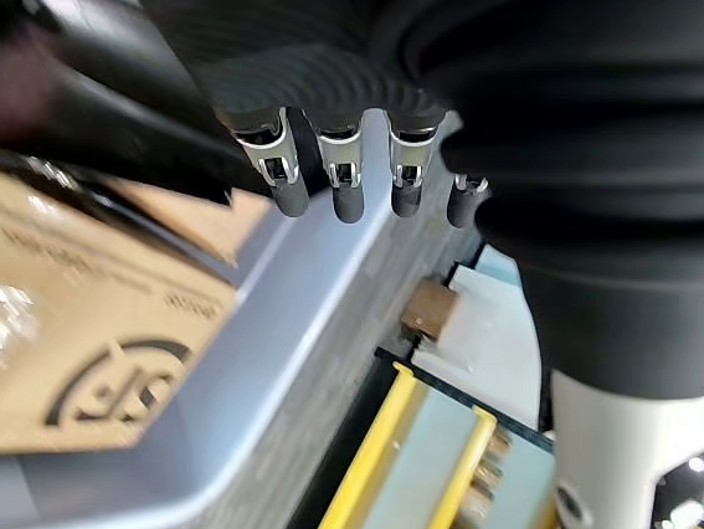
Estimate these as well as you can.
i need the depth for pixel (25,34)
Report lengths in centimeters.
It's roughly 21.2cm from the lens.

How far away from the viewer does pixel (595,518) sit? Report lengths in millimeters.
Close to 73mm.

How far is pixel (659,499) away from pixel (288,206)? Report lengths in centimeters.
Somewhere around 15.2cm.

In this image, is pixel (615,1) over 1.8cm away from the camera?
yes

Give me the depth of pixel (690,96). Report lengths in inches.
The depth is 1.7in.

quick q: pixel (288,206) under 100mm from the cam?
no

